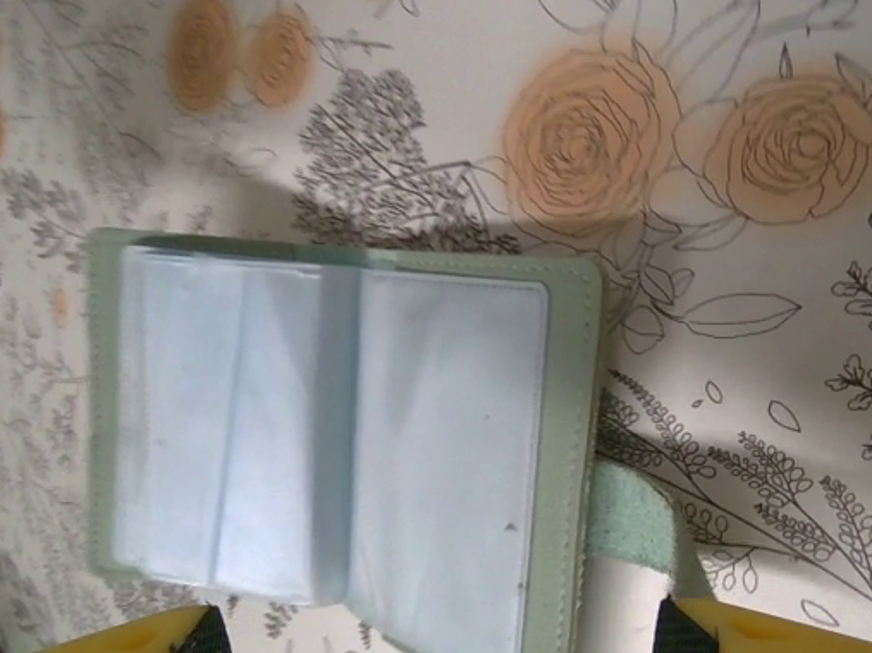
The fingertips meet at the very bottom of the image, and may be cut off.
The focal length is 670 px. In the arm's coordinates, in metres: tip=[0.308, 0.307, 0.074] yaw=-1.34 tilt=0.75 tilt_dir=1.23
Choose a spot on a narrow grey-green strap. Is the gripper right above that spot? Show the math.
Narrow grey-green strap: at (633, 528)
Spot straight below the gripper: (622, 529)
Error right in the image ≈ 0.002 m
Error up in the image ≈ 0.001 m
Image right, in the arm's axes = (cos(yaw), sin(yaw)) = (cos(-1.34), sin(-1.34)) = (0.229, -0.973)
Image up, in the arm's axes = (-sin(yaw), cos(yaw)) = (0.973, 0.229)
Move = error right × image right + error up × image up = 0.002 × (0.229, -0.973) + 0.001 × (0.973, 0.229) = (0.001, -0.002) m
Goal = tip + move = (0.308, 0.307) + (0.001, -0.002) = (0.309, 0.305) m
Length of the move = √(0.001² + (-0.002)²) = 0.002 m
Lined up (within 0.02 m)? 0.002 < 0.02, so yes
